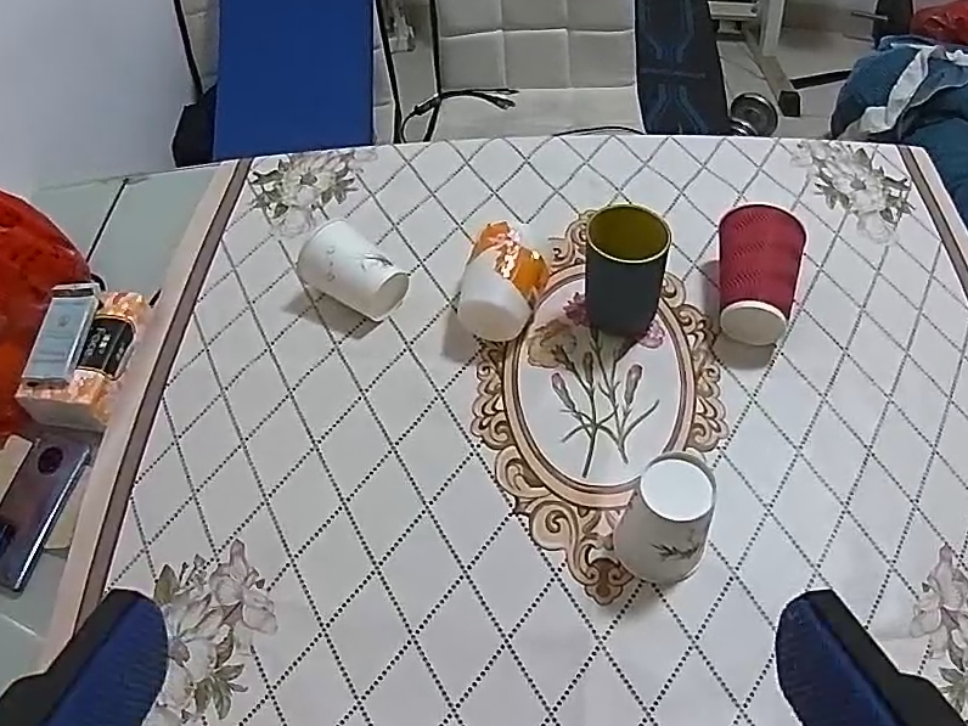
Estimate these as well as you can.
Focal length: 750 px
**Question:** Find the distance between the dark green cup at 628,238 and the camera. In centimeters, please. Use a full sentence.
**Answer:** Seen from the camera, the dark green cup at 628,238 lies at a depth of 62.6 cm.

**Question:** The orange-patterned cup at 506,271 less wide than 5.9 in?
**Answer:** yes

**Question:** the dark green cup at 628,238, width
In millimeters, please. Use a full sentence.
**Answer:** Measured across, the dark green cup at 628,238 comes to 65 mm.

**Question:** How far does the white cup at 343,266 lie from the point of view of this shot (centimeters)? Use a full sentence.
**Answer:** Seen from the camera, the white cup at 343,266 lies at a depth of 67.6 cm.

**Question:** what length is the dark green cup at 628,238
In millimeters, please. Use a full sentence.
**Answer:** Measured along its longest side, the dark green cup at 628,238 is about 117 mm.

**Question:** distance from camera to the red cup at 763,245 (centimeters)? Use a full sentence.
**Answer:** The red cup at 763,245 is at a depth of 62.8 cm.

